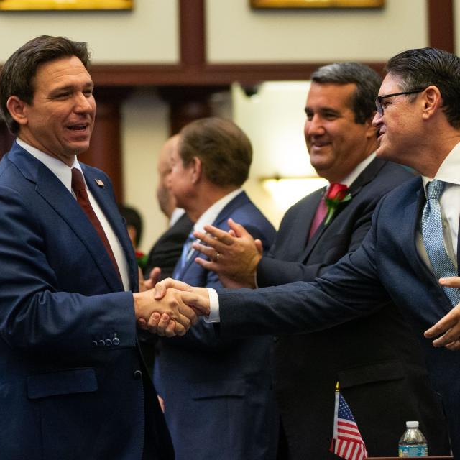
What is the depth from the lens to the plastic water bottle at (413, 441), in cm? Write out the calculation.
Edge pixels: (413, 420), (413, 457)
True size across the line of sight: about 11.6 cm
Size in pixels = 457 - 420 = 37 px
Focal length: about 2150 px
Depth = focal length * true size / size in pixels = 2150 * 11.6 / 37 = 674.1 cm
